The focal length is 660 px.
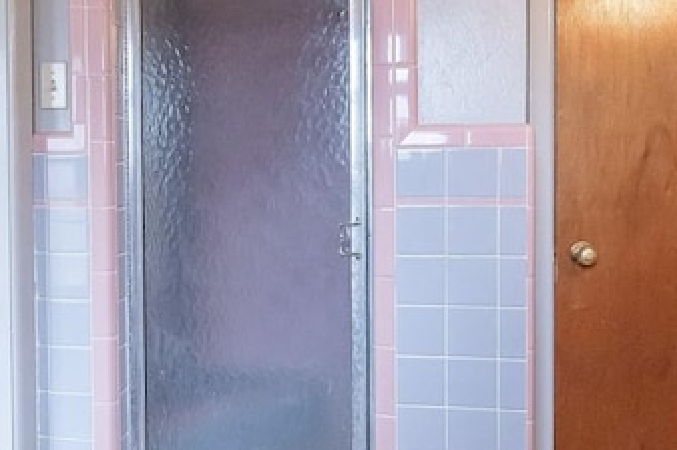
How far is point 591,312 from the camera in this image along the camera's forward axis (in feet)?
5.10

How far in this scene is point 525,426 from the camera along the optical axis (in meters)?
1.40

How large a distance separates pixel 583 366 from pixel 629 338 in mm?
125

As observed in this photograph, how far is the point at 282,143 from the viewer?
1.55 m

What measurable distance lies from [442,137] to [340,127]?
10.0 inches

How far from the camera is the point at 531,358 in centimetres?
140

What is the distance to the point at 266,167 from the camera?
156 cm

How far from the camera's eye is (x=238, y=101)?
61.2 inches

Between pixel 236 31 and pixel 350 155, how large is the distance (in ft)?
1.34

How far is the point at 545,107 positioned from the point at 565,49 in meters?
0.14

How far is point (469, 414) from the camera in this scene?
1418 millimetres

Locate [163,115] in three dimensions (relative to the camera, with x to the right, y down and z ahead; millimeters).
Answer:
(-423, -266, 1583)

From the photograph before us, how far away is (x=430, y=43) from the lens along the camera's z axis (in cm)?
138

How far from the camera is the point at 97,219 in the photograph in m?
1.50

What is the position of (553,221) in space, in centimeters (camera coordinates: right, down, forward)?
(51, -1, 155)

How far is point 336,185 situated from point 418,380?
47 centimetres

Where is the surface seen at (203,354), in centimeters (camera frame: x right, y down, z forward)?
(-33, 32, 162)

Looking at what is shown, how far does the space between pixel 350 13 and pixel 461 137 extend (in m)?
0.39
